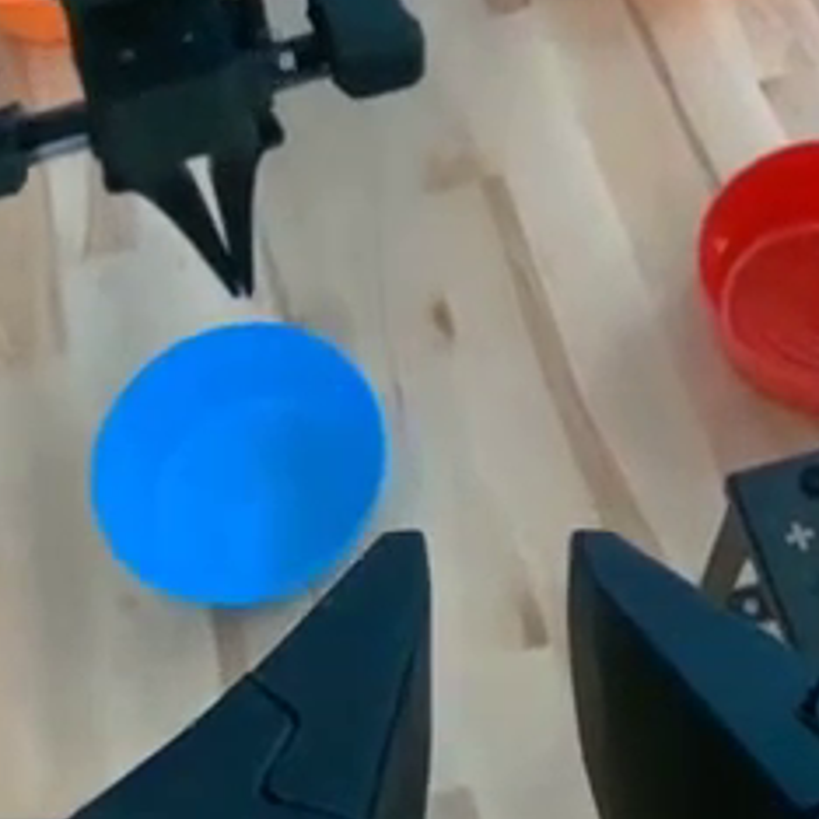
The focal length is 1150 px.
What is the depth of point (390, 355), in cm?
52.0
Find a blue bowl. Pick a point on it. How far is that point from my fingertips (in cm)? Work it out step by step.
Where the fingertips would meet: pixel (527, 598), depth ≈ 10.9 cm
Blue bowl: pixel (246, 435), depth ≈ 49.4 cm
Ahead = object depth − fingertip depth = 49.4 − 10.9 = 38.5 cm
Right of the fingertips ≈ -8.3 cm
Down from the fingertips ≈ -0.5 cm
Total distance = √(ahead² + right² + down²) = √(38.5² + (-8.3)² + (-0.5)²) = 39.4 cm
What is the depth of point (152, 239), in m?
0.562
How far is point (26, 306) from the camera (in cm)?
55.5
